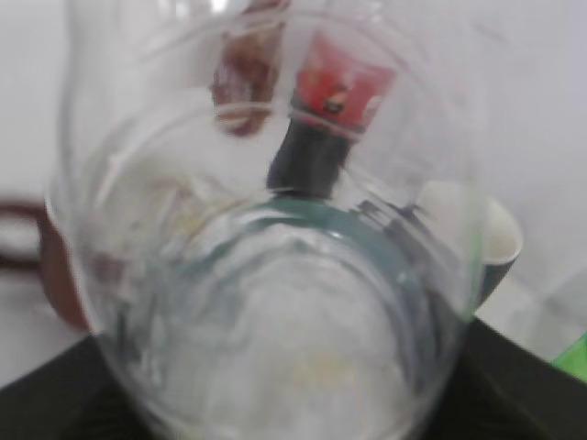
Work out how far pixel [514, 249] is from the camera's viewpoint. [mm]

288

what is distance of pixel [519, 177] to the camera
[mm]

380

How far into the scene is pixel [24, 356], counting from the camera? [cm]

23

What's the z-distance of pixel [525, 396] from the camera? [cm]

6

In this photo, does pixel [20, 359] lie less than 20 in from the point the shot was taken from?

yes

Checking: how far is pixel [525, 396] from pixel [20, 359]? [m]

0.24

